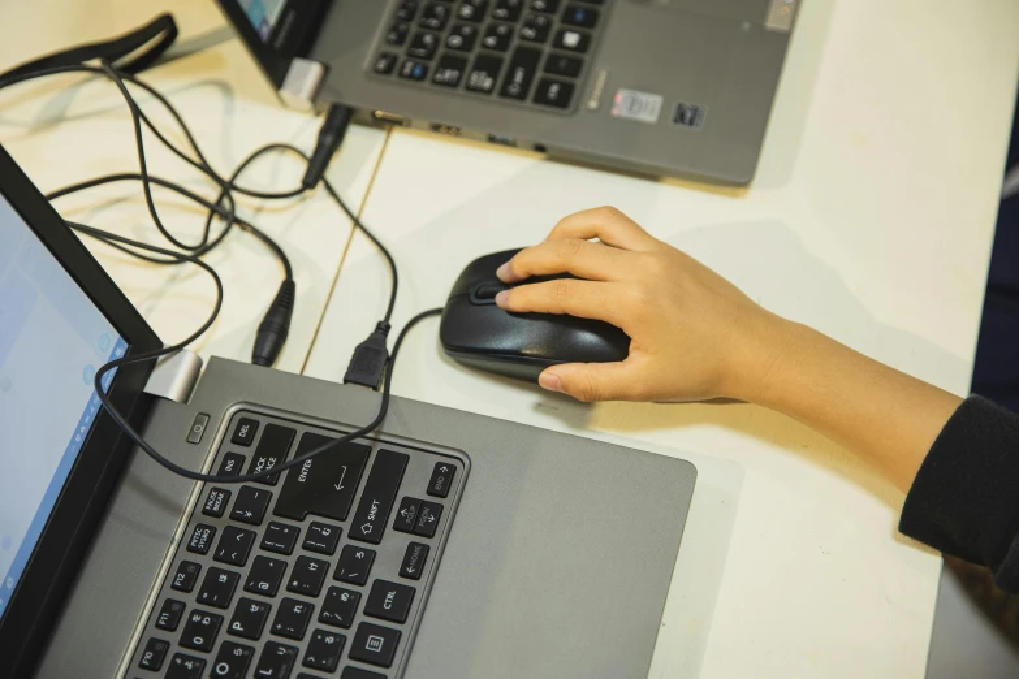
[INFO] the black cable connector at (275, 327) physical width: 1.4 centimeters
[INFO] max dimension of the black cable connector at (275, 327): 4.3 centimeters
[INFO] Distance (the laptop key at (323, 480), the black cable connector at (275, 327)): 9.3 centimeters
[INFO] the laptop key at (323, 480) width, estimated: 3.6 centimeters
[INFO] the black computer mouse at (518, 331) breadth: 5.7 centimeters
